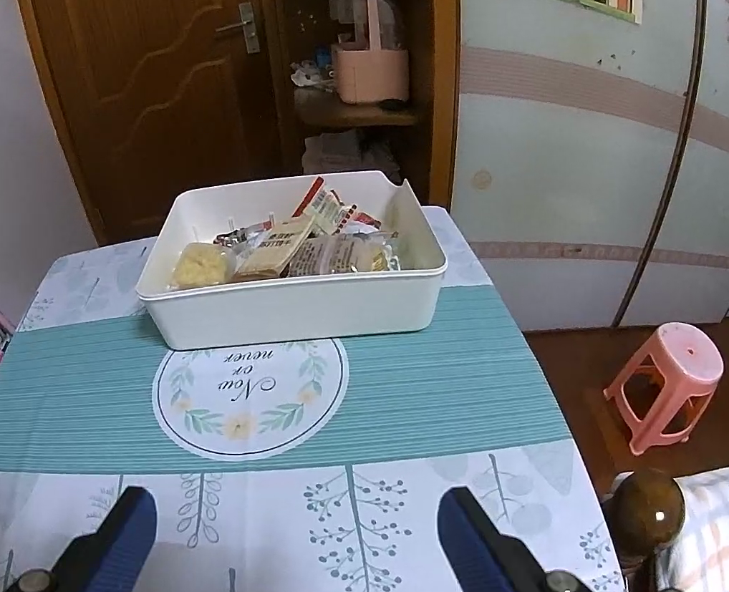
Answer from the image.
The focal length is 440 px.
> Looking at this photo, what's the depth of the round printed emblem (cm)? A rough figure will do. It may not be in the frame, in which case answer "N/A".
approximately 40 cm
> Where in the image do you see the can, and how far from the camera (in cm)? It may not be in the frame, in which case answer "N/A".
N/A
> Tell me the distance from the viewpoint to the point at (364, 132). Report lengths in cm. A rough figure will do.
approximately 145 cm
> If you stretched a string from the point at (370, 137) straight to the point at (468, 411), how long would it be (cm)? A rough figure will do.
approximately 123 cm
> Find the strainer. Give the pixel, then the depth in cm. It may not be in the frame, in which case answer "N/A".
N/A
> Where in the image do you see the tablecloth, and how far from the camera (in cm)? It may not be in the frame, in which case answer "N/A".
(81, 411), 38 cm
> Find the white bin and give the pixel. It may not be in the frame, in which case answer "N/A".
(296, 315)
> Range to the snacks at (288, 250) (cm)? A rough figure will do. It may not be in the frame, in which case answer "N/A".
approximately 47 cm
